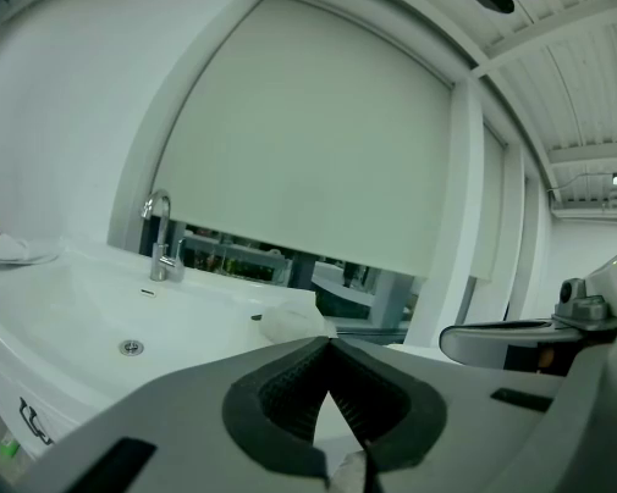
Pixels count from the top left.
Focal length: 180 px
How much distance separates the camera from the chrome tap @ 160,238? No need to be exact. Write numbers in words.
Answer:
forty-seven centimetres
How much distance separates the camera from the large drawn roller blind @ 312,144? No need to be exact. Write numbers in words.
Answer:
seventy-eight centimetres
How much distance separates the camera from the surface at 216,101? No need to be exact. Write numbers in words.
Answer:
sixty-six centimetres
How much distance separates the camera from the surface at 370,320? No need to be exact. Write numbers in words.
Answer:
one hundred forty-four centimetres
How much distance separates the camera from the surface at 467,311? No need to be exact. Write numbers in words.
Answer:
one hundred forty-seven centimetres
